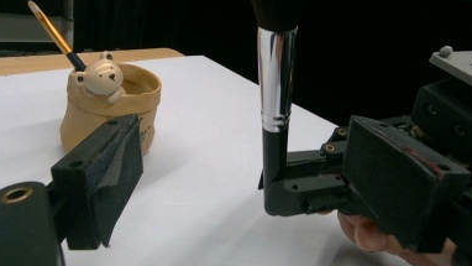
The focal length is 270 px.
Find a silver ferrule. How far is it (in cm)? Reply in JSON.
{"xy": [276, 42], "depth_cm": 9.0}
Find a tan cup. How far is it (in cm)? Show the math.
Location: (89, 110)
Endpoints: (67, 106), (155, 110)
Size in the image = √((155 − 67)² + (110 − 106)²) = 88 px
Actual size ≈ 7.3 cm
Distance = focal length × actual size ÷ size in the image = 270 × 7.3 ÷ 88 = 22.4 cm
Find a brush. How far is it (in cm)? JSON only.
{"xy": [62, 43], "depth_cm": 21.4}
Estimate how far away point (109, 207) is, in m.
0.074
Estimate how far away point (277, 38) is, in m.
0.089
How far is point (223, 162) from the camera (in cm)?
30.7
